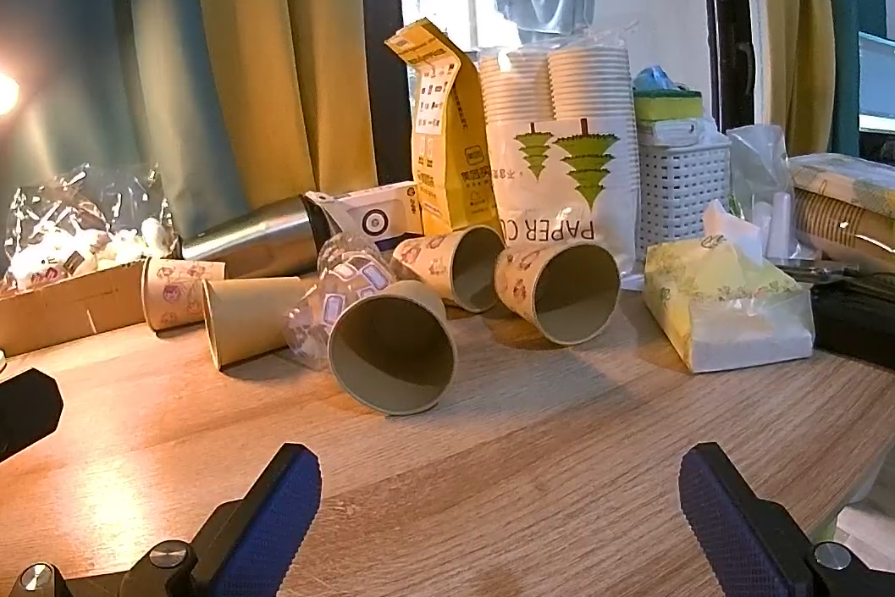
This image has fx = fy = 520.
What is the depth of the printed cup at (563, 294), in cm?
38.0
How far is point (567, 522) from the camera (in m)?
0.21
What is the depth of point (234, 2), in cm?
44.3
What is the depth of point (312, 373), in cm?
35.3
